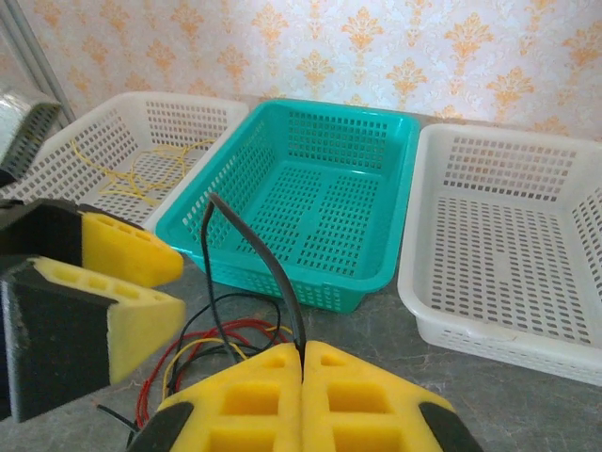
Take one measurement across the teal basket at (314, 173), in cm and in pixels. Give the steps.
Actual size ~ 26.2 cm
Edges: (196, 177), (403, 219)
Size in the image = sqrt((403 - 196)**2 + (219 - 177)**2) = 211 px
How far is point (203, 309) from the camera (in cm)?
44.3
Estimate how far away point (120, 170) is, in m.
0.652
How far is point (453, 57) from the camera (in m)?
0.509
